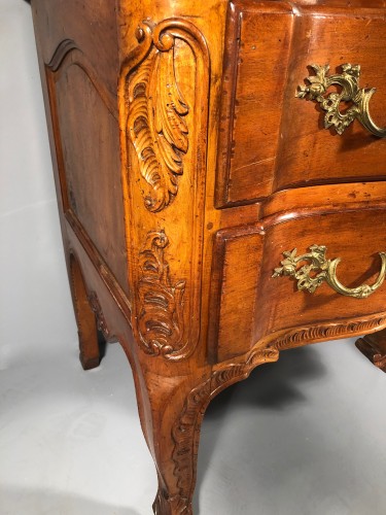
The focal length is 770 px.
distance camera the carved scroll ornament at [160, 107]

about 101.5 centimeters

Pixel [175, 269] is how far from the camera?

about 114.9 centimeters

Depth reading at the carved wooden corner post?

about 112.0 centimeters

